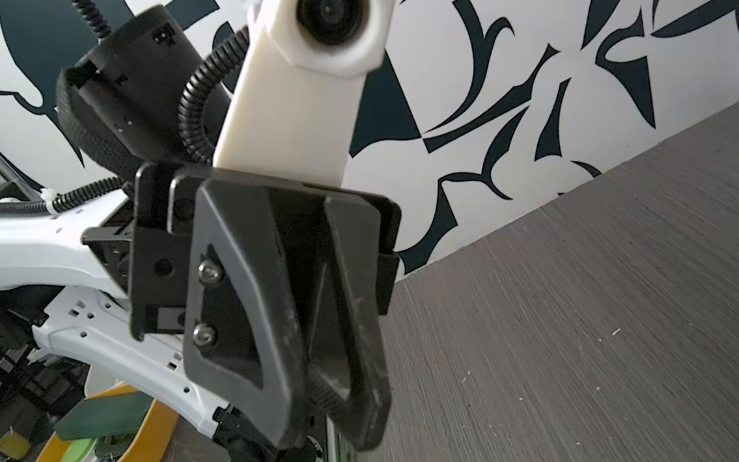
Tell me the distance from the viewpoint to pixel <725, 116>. 25.1 in
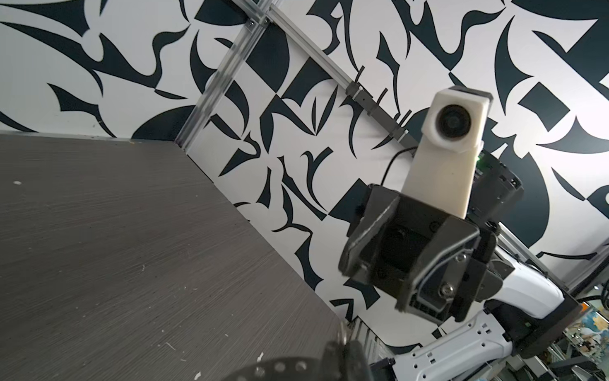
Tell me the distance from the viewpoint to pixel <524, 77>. 23.3 in
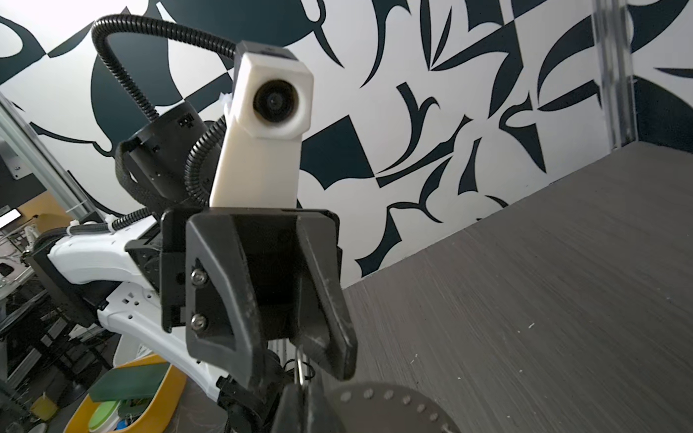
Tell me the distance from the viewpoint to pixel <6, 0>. 18.3 in
